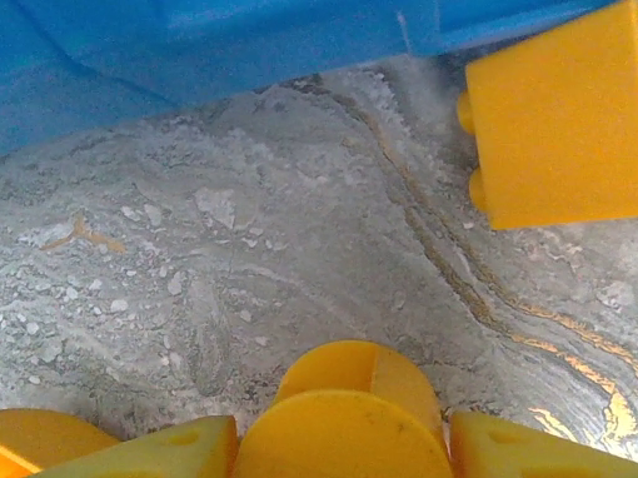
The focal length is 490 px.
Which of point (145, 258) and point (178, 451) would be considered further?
point (145, 258)

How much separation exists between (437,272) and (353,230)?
20mm

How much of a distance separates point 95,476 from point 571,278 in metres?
0.10

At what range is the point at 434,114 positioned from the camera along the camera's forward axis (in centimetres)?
10.4

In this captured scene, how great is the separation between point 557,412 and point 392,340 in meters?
0.04

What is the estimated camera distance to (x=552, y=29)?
7.8cm

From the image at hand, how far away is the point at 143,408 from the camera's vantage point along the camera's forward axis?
12.0cm

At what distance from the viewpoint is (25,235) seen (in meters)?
0.12

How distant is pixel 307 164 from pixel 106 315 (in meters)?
0.06

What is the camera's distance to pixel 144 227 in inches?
4.59

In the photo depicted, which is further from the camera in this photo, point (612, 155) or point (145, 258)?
point (145, 258)

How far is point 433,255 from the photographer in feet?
0.35

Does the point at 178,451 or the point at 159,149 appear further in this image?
the point at 159,149

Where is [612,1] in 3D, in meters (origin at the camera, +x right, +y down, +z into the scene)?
(0.044, -0.036, 0.073)

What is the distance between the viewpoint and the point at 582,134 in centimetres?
7.7

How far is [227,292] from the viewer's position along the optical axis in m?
0.12

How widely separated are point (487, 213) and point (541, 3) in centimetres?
3.7

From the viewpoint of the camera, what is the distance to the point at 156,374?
0.391 ft

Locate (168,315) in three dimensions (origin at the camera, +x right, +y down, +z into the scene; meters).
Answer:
(-0.036, 0.018, 0.117)

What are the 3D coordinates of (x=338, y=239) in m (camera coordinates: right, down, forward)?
(0.004, 0.000, 0.109)

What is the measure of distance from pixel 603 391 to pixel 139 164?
0.12m
